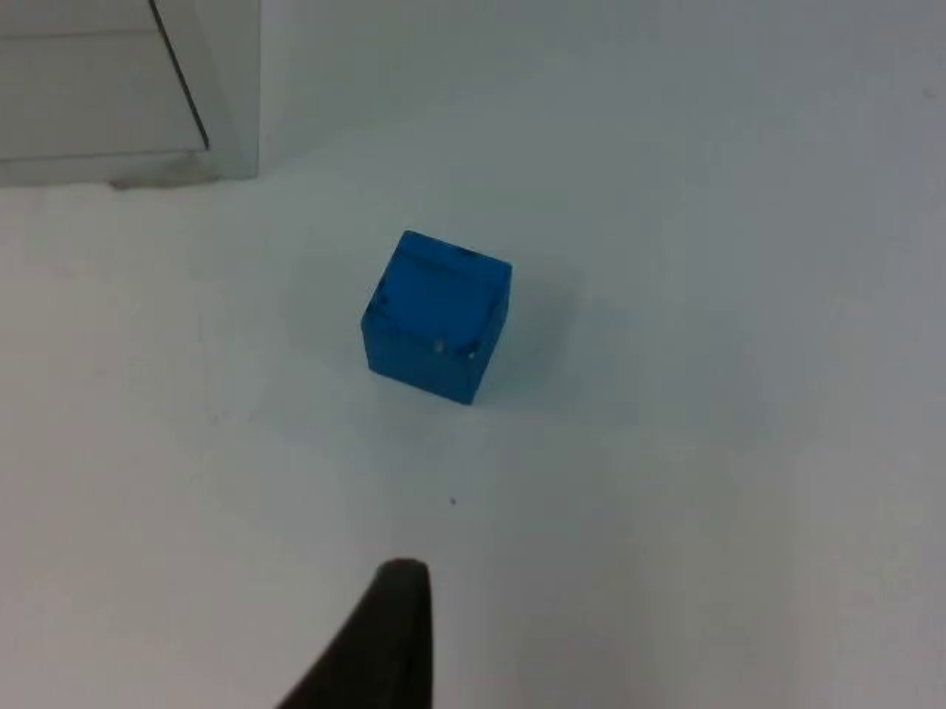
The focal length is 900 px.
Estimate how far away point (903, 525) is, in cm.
38.6
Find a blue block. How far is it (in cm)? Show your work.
Position in the image: (436, 313)
Edges: (410, 384), (460, 246)
Apparent span = sqrt((460 - 410)^2 + (384 - 246)^2) = 147 px
Actual span: about 6.6 cm
Depth = focal length * actual span / apparent span = 900 * 6.6 / 147 = 40.4 cm
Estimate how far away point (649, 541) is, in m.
0.38
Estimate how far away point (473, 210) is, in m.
0.45
